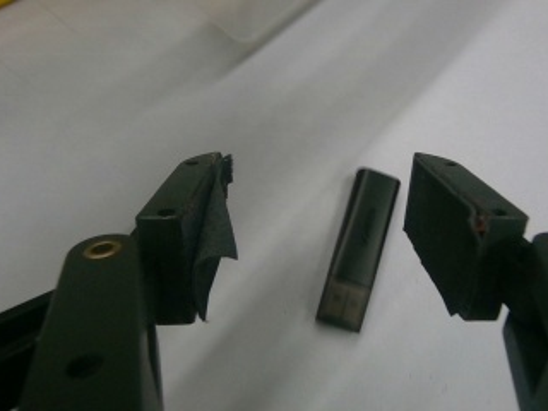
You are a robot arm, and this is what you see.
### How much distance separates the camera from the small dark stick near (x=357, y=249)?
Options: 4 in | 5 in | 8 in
5 in

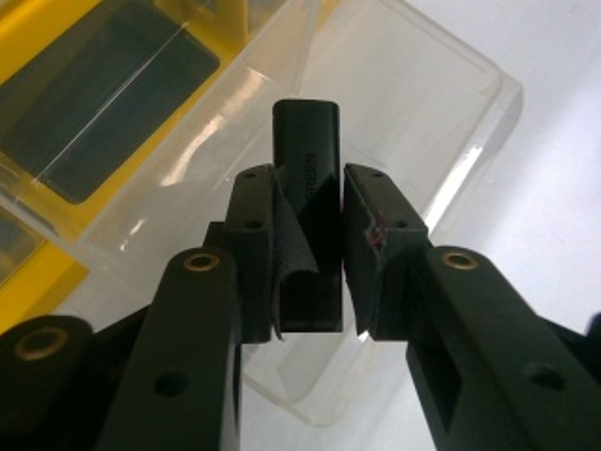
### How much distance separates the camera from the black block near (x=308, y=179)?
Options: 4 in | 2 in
4 in

